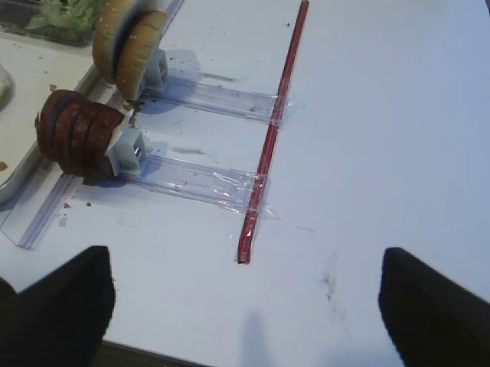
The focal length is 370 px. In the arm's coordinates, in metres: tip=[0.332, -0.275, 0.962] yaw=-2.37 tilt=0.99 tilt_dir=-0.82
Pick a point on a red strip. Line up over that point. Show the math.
Red strip: pixel (243, 255)
Spot straight below the gripper: (237, 361)
Offset right in the image ≈ 0.004 m
Offset up in the image ≈ 0.077 m
Image right, in the arm's axes = (cos(yaw), sin(yaw)) = (cos(-2.37), sin(-2.37)) = (-0.717, -0.697)
Image up, in the arm's axes = (-sin(yaw), cos(yaw)) = (0.697, -0.717)
Move = offset right × image right + offset up × image up = 0.004 × (-0.717, -0.697) + 0.077 × (0.697, -0.717) = (0.051, -0.058) m
Target = tip + move = (0.332, -0.275) + (0.051, -0.058) = (0.383, -0.333) m
Distance to move = √(0.051² + (-0.058)²) = 0.077 m
Lined up before the move (within 0.02 m)? 0.077 ≥ 0.02, so no
